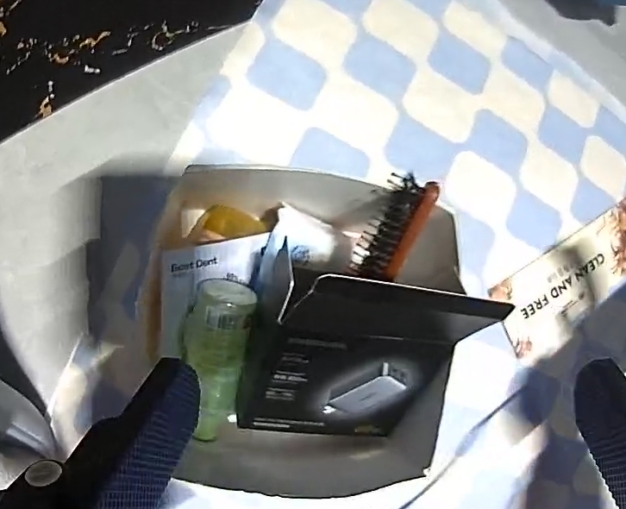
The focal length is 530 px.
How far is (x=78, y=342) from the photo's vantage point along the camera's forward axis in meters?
0.377

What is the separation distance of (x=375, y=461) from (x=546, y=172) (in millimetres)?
335

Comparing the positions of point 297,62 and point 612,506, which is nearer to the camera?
point 297,62

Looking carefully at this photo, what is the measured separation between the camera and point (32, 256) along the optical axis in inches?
14.64

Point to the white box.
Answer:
[317, 463]

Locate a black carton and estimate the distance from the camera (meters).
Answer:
(354, 371), 0.283 meters

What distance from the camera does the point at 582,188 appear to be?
1.629 ft

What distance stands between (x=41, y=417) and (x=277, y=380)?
0.211 metres

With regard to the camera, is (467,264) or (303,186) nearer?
(303,186)

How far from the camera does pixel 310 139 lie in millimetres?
429

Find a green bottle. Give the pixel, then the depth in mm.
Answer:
(215, 337), 292 mm

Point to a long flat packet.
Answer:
[586, 275]

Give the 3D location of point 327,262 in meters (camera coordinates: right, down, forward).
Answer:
(0.010, 0.006, 0.363)

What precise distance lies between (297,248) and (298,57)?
185mm

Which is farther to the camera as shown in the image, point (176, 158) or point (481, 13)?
point (481, 13)

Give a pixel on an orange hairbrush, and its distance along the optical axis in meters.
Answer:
(389, 232), 0.297 meters

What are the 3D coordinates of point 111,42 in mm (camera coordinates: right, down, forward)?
(-172, -170, 393)

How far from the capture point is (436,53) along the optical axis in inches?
18.21

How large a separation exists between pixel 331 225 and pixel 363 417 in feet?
0.449

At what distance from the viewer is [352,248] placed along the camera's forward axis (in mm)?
380

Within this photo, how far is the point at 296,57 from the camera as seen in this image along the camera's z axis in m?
0.429

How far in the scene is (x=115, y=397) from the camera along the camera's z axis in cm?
38.1
